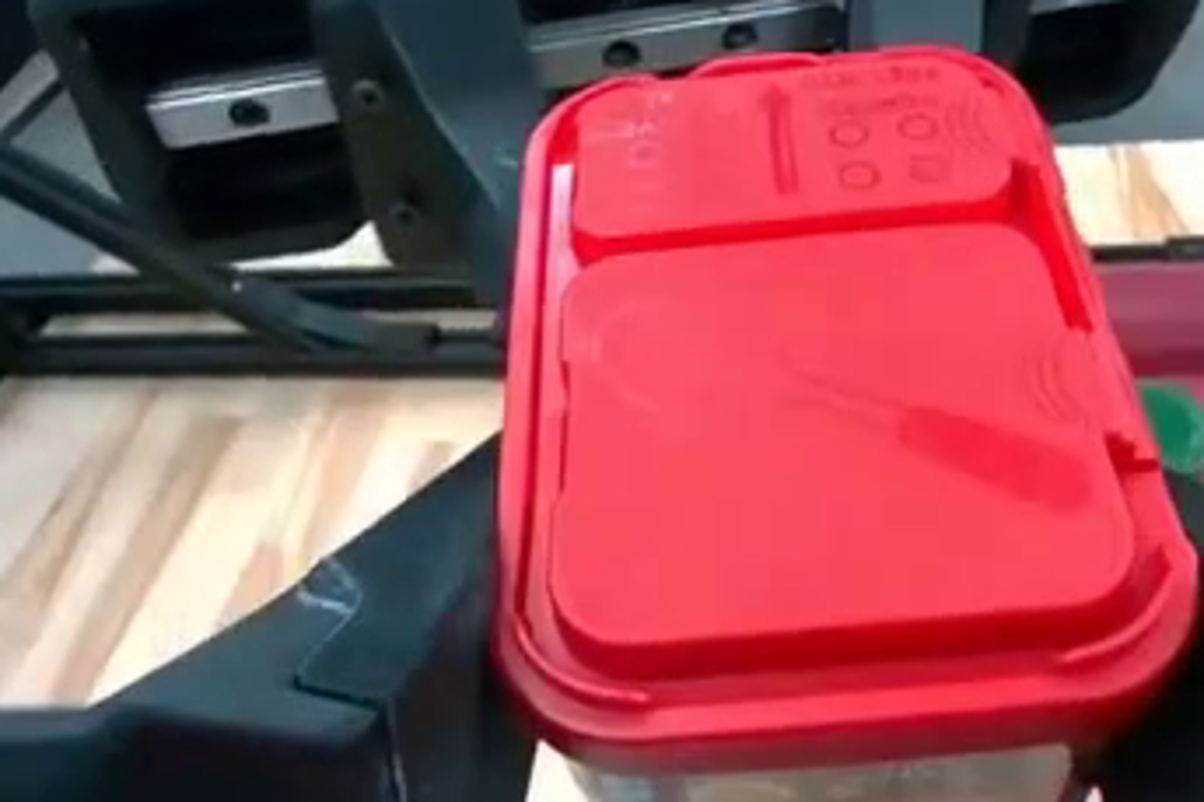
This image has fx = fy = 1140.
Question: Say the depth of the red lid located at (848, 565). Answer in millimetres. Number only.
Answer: 71

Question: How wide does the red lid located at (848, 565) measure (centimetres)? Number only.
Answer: 4.4

